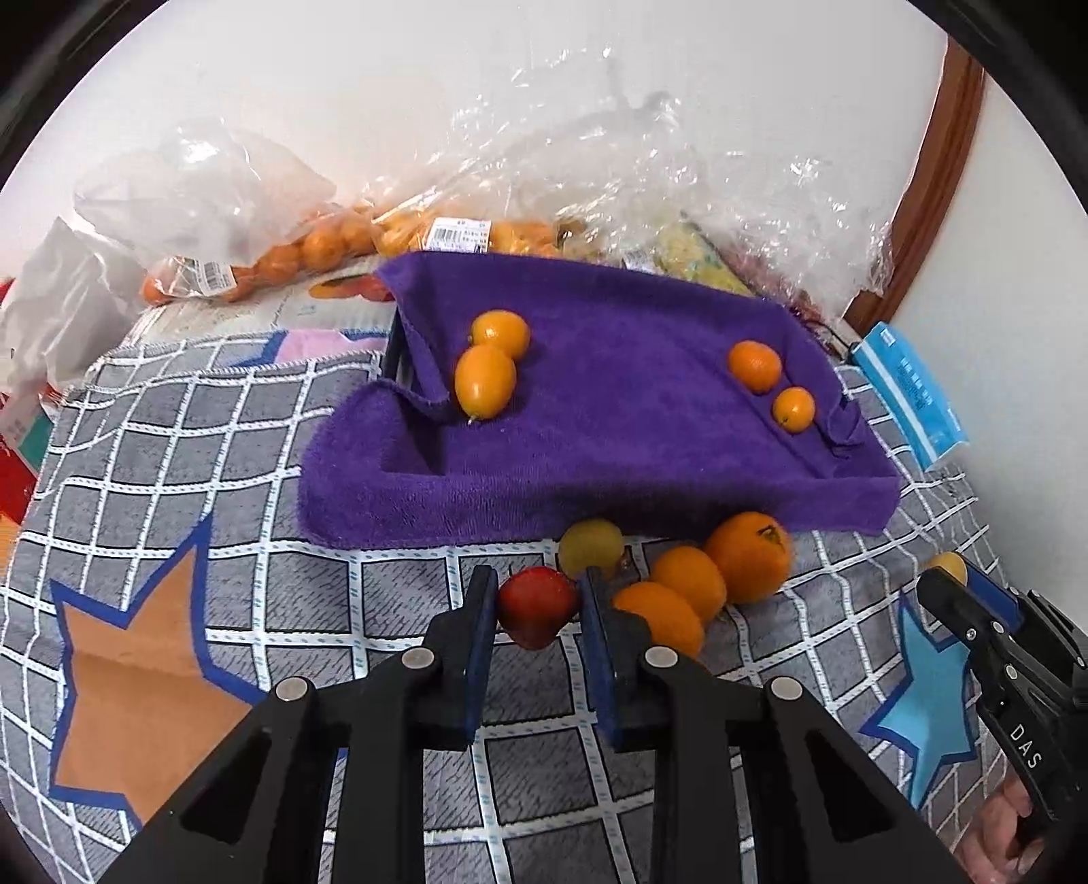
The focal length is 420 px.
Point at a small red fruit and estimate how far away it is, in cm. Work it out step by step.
Location: (536, 606)
Endpoints: (508, 634), (562, 573)
Apparent span = sqrt((562 - 508)^2 + (634 - 573)^2) = 81 px
True span: about 2.3 cm
Distance from the camera = focal length * true span / apparent span = 420 * 2.3 / 81 = 11.9 cm
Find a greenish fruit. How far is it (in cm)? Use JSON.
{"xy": [590, 548], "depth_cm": 16.3}
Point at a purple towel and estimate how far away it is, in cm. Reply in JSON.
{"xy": [613, 409], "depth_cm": 24.0}
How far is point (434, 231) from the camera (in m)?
0.307
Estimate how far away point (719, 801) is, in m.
0.041
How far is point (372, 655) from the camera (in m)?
0.139
